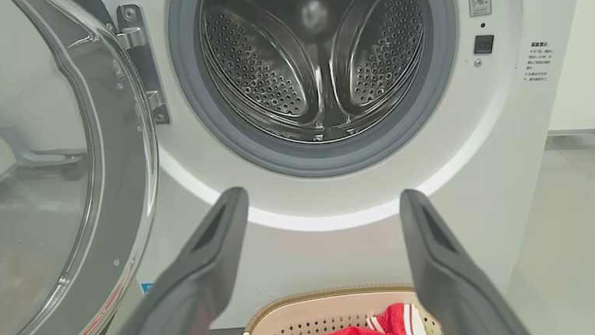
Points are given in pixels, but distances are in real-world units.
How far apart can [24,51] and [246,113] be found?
248 mm

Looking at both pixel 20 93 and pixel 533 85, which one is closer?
pixel 20 93

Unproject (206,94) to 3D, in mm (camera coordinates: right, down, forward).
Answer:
(-115, -93, 493)

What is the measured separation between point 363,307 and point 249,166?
0.859 ft

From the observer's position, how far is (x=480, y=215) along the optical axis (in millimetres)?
538

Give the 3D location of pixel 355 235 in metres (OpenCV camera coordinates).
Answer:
(0.091, 0.105, 0.580)

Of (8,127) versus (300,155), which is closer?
(8,127)

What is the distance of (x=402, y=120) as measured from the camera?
0.488 metres

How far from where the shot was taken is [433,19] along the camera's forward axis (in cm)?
42.0

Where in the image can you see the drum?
(314,35)

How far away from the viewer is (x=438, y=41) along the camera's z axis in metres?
0.433

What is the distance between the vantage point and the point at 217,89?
49.7 cm

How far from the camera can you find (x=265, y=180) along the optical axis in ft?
1.773

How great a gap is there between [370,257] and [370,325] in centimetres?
10.5

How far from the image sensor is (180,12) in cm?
44.2

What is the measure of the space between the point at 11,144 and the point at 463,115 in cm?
47.0

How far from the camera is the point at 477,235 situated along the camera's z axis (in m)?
0.555
